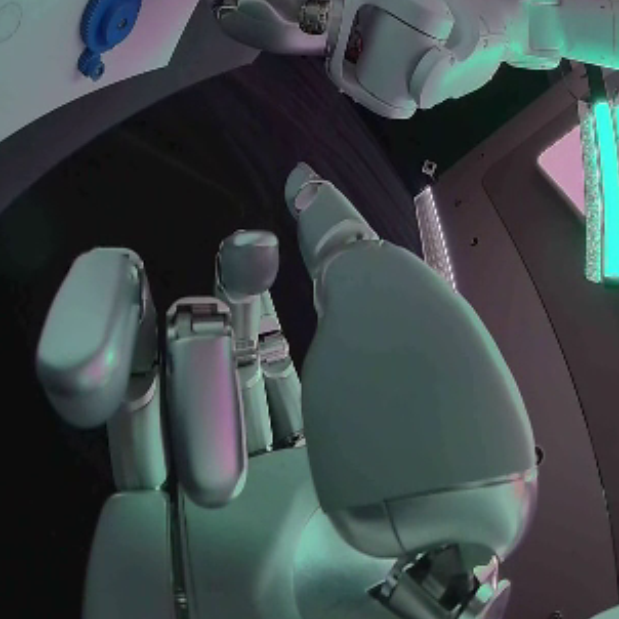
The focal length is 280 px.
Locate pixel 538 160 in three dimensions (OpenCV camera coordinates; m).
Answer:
(1.902, -0.959, 1.686)

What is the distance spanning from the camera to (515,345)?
1.412 m

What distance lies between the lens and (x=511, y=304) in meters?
1.526

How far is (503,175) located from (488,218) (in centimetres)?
43.2

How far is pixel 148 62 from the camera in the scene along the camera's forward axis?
25.5 cm

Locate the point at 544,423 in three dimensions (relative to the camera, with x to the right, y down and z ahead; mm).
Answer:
(1249, 516, 1127)

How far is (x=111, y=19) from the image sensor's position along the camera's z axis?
0.138 metres

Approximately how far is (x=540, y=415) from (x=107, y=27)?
186.1 centimetres

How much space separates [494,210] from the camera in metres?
1.932

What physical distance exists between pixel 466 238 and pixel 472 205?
0.312 m

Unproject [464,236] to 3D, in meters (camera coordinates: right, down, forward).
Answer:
(1.313, -0.480, 2.095)

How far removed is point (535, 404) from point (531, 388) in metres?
0.082

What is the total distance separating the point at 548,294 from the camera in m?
1.339

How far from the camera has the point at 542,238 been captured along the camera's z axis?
1.489m

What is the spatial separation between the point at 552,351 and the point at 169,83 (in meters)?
1.891

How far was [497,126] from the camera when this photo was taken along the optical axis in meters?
2.301

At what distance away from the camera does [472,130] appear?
2.417 m
